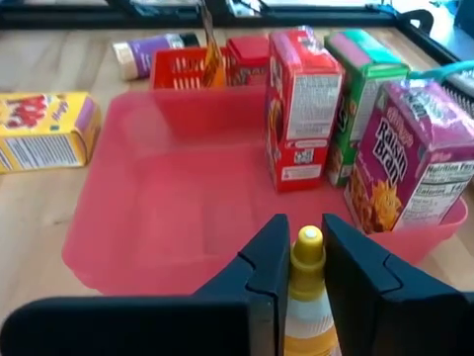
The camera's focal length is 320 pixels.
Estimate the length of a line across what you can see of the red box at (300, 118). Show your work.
Real size ≈ 13.7 cm
Endpoints: (295, 189), (308, 30)
Size in pixels = √((308 − 295)² + (189 − 30)²) = 160 px
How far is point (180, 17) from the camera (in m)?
0.57
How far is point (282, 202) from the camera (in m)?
0.30
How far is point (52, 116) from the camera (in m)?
0.30
